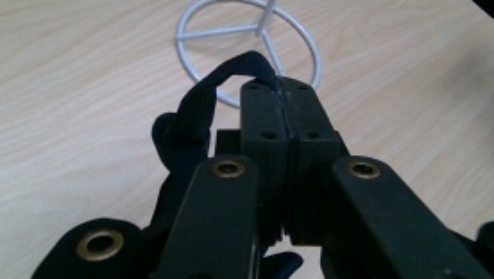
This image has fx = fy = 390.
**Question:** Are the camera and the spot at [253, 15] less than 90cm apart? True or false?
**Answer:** True.

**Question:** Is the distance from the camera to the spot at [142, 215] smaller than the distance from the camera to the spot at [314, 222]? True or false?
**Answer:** False.

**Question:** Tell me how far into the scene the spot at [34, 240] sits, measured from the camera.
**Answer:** 23.0cm.

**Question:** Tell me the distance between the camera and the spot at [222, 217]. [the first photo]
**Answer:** 6.5cm.

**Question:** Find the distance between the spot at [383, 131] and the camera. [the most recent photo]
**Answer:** 36.0cm.

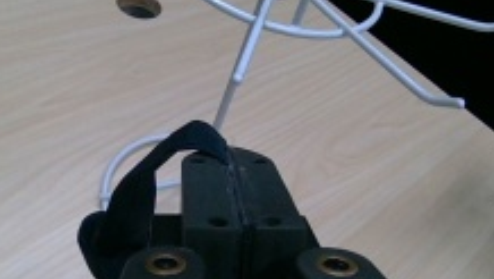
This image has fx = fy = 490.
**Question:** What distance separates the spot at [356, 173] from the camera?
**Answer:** 47.5cm.

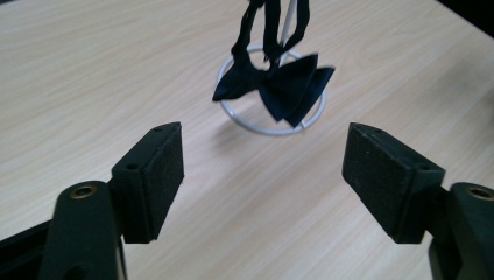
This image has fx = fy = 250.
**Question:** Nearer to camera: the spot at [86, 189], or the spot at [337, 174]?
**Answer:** The spot at [86, 189].

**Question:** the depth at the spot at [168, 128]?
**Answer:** 9.6cm.

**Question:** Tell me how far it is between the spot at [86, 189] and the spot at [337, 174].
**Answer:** 25.4cm.

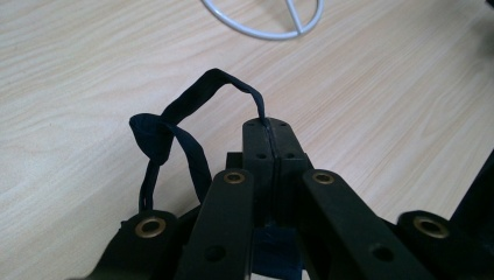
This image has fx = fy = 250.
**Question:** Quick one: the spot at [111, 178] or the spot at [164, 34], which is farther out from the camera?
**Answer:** The spot at [164, 34].

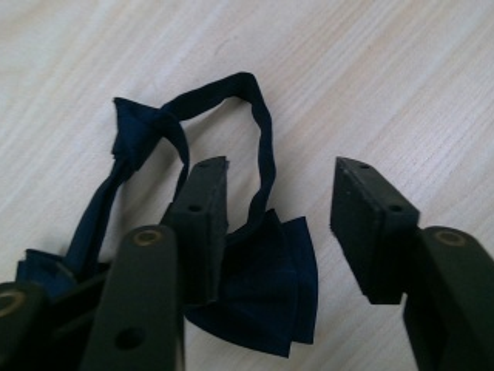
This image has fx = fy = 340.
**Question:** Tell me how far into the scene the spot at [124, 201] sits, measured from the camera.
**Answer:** 13.8cm.

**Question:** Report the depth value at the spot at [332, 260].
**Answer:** 13.5cm.

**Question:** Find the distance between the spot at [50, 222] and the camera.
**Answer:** 13.9cm.

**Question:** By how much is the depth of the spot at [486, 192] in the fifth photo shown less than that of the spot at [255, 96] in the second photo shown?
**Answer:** 36.7cm.

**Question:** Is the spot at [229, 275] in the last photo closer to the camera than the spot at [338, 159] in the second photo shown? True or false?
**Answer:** True.

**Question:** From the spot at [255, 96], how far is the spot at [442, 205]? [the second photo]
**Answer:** 20.7cm.

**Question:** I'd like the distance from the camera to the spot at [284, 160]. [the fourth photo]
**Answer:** 8.6cm.

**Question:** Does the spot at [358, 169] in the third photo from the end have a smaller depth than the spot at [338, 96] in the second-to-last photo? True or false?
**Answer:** True.

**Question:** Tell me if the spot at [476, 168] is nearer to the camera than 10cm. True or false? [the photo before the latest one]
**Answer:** False.

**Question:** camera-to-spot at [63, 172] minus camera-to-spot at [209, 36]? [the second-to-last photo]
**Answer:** -6.2cm.

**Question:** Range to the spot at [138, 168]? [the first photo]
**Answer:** 27.0cm.

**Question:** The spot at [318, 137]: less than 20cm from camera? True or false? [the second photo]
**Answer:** False.

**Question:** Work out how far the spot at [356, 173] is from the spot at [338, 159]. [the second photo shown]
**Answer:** 2.1cm.

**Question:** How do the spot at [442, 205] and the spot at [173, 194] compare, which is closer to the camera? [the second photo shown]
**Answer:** The spot at [173, 194].

